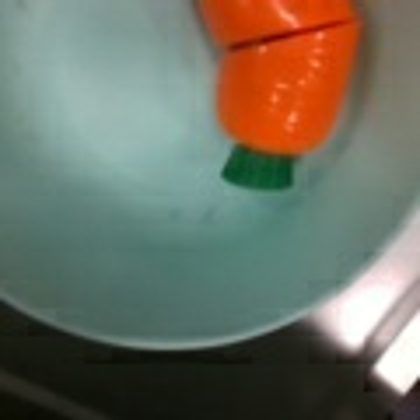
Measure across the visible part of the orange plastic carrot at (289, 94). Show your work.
Real size ≈ 3.3 cm
Opposite edges: (218, 94), (344, 94)
Apparent size = 344 - 218 = 126 px
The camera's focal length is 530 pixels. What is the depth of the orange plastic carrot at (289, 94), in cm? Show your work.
Distance from the camera = focal length * real size / apparent size = 530 * 3.3 / 126 = 13.9 cm
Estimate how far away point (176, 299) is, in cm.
15.2
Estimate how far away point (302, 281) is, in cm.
14.4
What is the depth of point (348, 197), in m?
0.149
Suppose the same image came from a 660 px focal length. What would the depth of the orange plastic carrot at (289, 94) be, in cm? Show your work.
Distance from the camera = focal length * real size / apparent size = 660 * 3.3 / 126 = 17.3 cm
